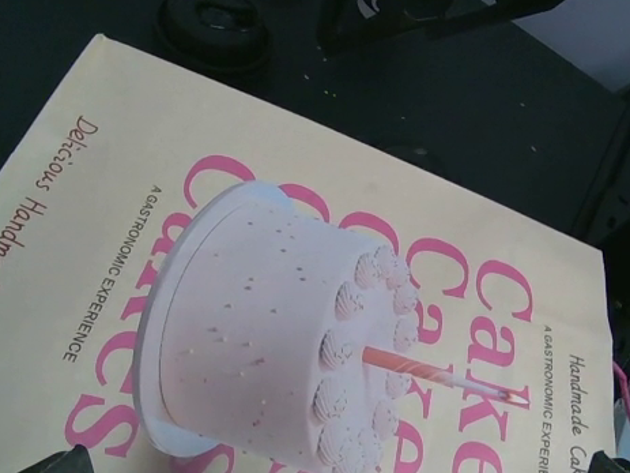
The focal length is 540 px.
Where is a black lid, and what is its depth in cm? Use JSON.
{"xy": [214, 33], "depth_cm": 38.1}
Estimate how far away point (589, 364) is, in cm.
24.5
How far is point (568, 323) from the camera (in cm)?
25.2
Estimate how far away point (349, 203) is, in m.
0.245
